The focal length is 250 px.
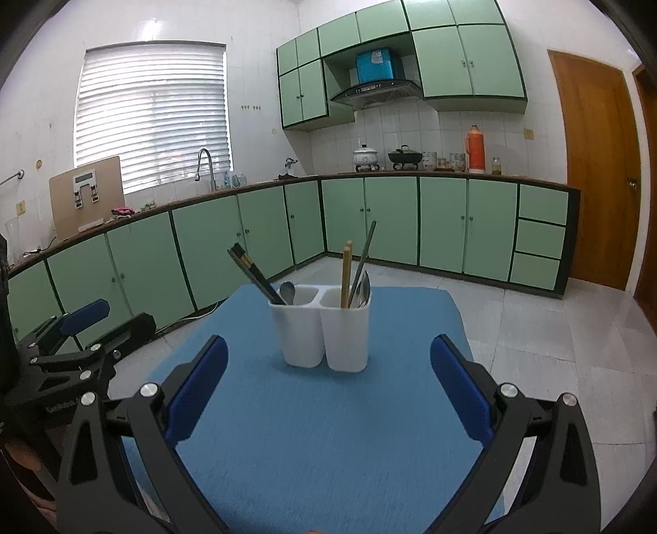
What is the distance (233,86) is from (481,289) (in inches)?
107.04

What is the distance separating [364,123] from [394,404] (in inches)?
99.64

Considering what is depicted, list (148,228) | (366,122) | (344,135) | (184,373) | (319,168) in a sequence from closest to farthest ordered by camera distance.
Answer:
(184,373), (148,228), (366,122), (344,135), (319,168)

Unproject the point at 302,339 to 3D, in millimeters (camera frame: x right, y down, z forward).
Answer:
(-42, 106, 369)

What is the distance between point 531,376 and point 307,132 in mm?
2989

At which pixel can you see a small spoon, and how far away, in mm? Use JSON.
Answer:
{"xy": [288, 293], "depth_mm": 408}

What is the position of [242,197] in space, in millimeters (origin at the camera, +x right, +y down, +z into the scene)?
(-600, -489, 1598)

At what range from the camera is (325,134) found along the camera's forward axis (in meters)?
2.54

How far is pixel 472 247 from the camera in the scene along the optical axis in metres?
1.54

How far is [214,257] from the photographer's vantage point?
5.011 feet

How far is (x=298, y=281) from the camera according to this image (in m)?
1.95

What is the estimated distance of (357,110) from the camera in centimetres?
220.0

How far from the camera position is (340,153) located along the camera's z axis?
98.76 inches

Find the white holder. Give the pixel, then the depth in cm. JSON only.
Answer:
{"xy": [325, 333], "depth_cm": 35.6}

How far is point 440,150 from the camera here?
1.87m

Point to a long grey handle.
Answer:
(368, 240)

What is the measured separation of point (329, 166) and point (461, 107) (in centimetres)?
158.7

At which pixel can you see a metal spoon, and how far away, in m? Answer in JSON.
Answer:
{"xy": [364, 294], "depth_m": 0.368}

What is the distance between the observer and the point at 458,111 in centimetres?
161.8

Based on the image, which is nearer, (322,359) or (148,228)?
(322,359)

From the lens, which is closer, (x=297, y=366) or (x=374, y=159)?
(x=297, y=366)
